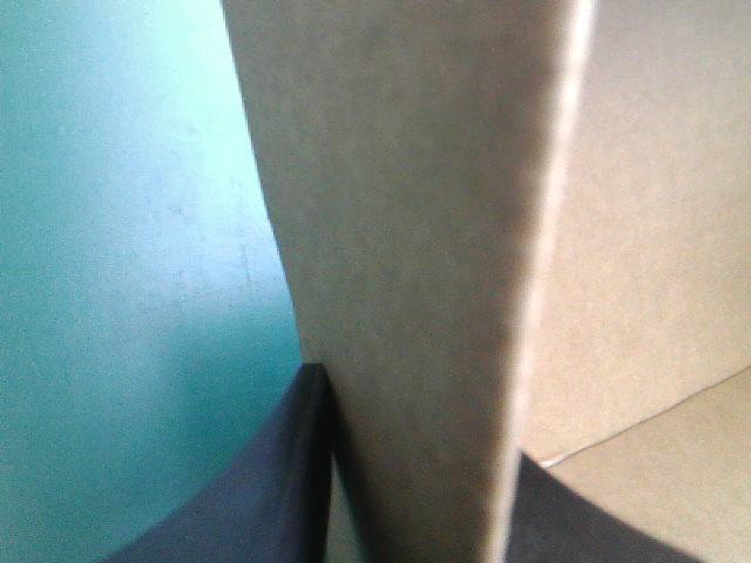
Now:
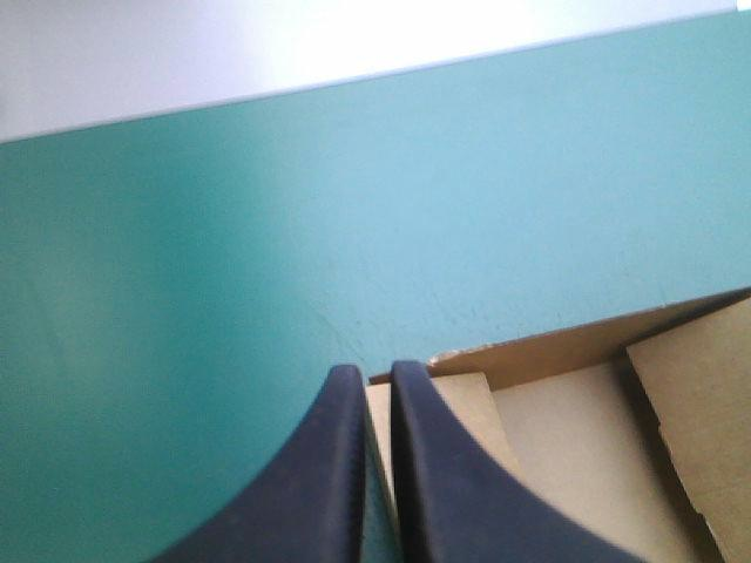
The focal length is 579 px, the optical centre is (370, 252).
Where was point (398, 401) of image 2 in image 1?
on the gripper
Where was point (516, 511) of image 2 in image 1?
on the gripper
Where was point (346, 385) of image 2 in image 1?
on the gripper
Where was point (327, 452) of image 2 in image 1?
on the gripper
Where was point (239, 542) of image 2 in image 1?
on the gripper
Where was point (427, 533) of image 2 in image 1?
on the gripper
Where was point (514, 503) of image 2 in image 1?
on the gripper
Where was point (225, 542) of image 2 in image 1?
on the gripper
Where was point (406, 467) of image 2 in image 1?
on the gripper
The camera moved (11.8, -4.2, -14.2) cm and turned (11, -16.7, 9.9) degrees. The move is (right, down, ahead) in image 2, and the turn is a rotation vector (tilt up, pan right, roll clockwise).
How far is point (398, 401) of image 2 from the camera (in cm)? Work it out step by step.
Match in image 1: it moves with the camera, so can't triangulate
Estimated depth: about 9.9 cm
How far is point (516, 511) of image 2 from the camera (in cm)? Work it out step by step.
Match in image 1: it moves with the camera, so can't triangulate
Estimated depth: about 6.7 cm
